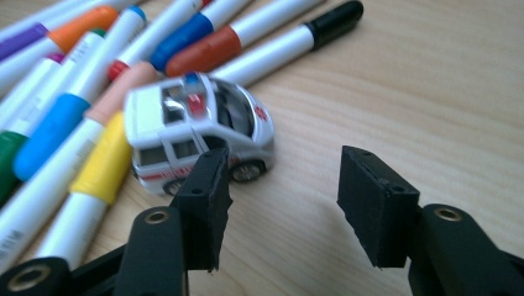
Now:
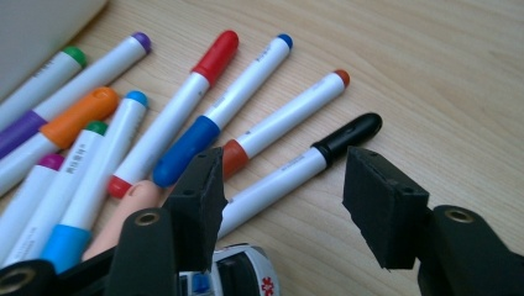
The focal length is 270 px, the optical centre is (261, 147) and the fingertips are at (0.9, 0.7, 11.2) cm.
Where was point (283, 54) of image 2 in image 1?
out of view
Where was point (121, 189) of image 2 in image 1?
[122, 69]
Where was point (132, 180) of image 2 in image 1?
[132, 63]
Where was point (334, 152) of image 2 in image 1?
[321, 29]
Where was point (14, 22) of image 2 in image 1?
out of view
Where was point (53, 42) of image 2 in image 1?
out of view
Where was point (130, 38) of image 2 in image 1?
out of view
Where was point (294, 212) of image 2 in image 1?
[287, 85]
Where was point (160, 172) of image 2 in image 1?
[157, 56]
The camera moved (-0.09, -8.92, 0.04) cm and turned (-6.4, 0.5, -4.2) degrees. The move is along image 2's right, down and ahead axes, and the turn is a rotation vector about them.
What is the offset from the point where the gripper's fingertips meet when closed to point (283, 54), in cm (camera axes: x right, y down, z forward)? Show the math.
In image 1: out of view, so can't triangulate
Depth ≈ 18.9 cm
Right of the camera = (x − centre x) × depth ÷ focal length = (283 − 261) × 18.9 ÷ 270 = 1.5 cm
Down from the camera = (y − centre y) × depth ÷ focal length = (54 − 147) × 18.9 ÷ 270 = -6.5 cm
From the fingertips = (right, down, depth) − fingertips = (1.5, -6.5, 18.9) − (0.9, 0.7, 11.2) = (0.6, -7.2, 7.7) cm
Would closing now pinch that exact spot? no
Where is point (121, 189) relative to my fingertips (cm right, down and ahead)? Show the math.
In image 1: (122, 69)
Lens distortion: small
Without the rotation = (122, 69) rotated by (6.4, -0.5, 4.2) degrees = (121, 24)
Parallax in y = 24 − 189 = -165 px
Pixels from centre = 24 − 147 = -123 px
Depth = (focal length × move down − pixels from centre × move ahead) ÷ parallax = (270 × (-8.92) − (-123) × 0.04) ÷ (-165) = (-2408.4 − (-4.92)) ÷ (-165) = -2403.48 ÷ (-165) = 14.6 cm
Right of the camera = (x − centre x) × depth ÷ focal length = (121 − 261) × 14.6 ÷ 270 = -7.6 cm
Down from the camera = (y − centre y) × depth ÷ focal length = (189 − 147) × 14.6 ÷ 270 = 2.3 cm
From the fingertips = (right, down, depth) − fingertips = (-7.6, 2.3, 14.6) − (0.9, 0.7, 11.2) = (-8.5, 1.6, 3.4) cm
Would closing now pinch that exact spot? no
